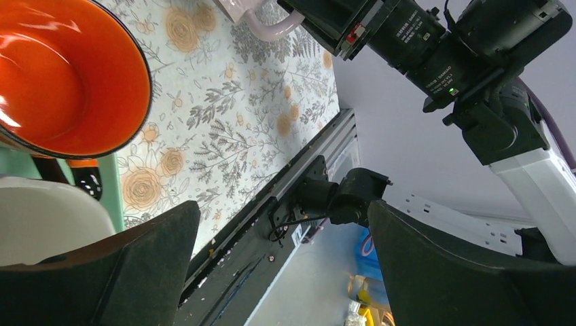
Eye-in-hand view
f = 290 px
Does the orange mug seen at (77, 81) fall inside the right half of the frame?
Answer: No
If the camera were level and pointing due north, would the green tray seen at (17, 164) be toward the west or east?
Answer: West
